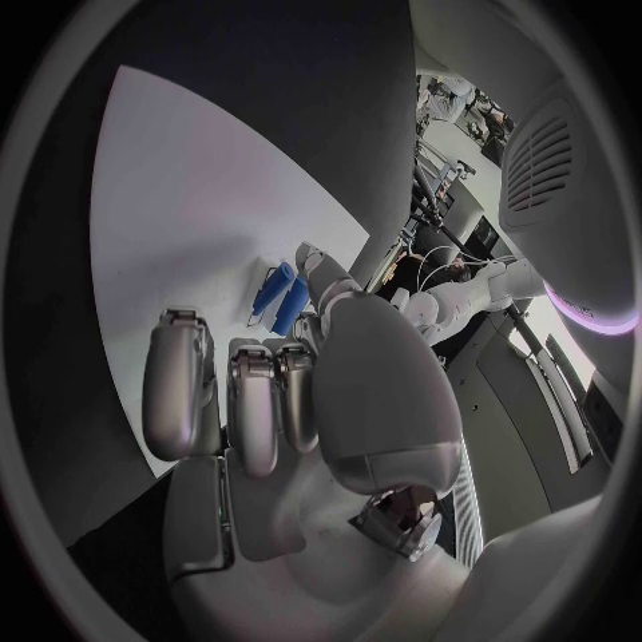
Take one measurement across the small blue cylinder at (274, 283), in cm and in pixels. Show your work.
Actual span ≈ 4.5 cm
Edges: (253, 307), (290, 267)
Span in the image = √((290 - 253)² + (307 - 267)²) = 54 px
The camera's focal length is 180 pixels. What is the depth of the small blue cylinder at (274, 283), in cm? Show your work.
Depth = focal length · actual span / span in the image = 180 · 4.5 / 54 = 15.0 cm
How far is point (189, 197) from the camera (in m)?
0.07
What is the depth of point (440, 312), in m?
0.42
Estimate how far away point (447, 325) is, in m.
0.40
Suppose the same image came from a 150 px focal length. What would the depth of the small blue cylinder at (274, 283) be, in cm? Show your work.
Depth = focal length · actual span / span in the image = 150 · 4.5 / 54 = 12.5 cm
